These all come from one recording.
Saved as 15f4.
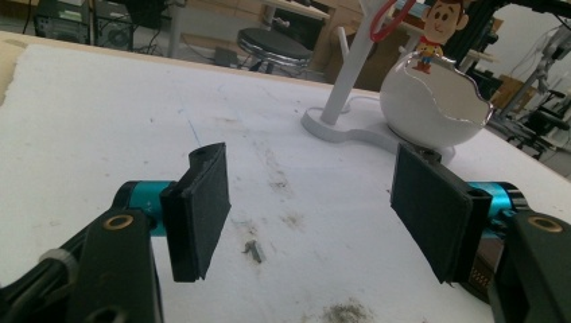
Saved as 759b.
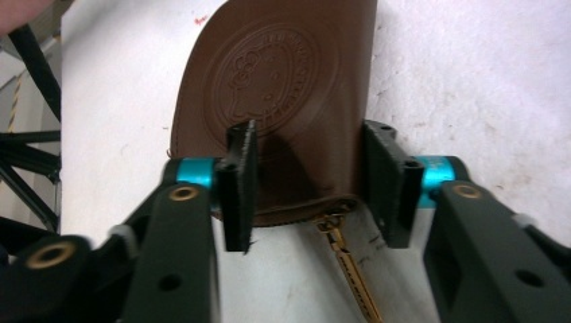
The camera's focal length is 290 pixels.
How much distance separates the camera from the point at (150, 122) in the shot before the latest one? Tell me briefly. Around 25.6 cm.
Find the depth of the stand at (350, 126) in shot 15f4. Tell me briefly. The depth is 36.2 cm.
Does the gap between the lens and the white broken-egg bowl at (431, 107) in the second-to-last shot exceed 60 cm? no
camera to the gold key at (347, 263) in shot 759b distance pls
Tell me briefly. The camera is 9.8 cm from the gold key at (347, 263) in shot 759b.
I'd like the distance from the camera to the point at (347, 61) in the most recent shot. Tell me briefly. 9.5 cm or so.
